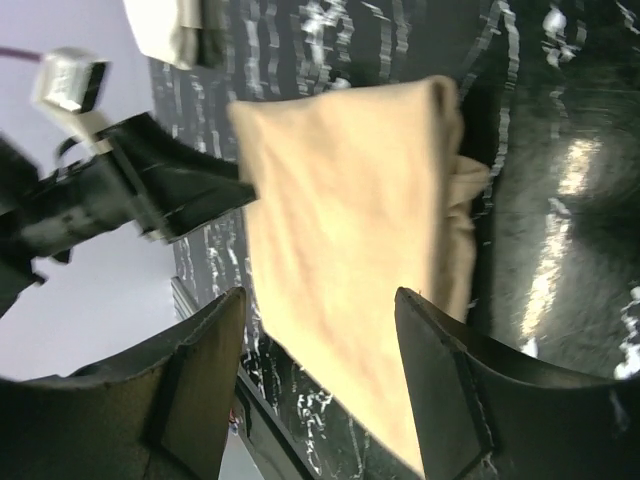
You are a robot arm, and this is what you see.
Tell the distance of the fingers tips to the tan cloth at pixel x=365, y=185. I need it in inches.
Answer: ~4.0in
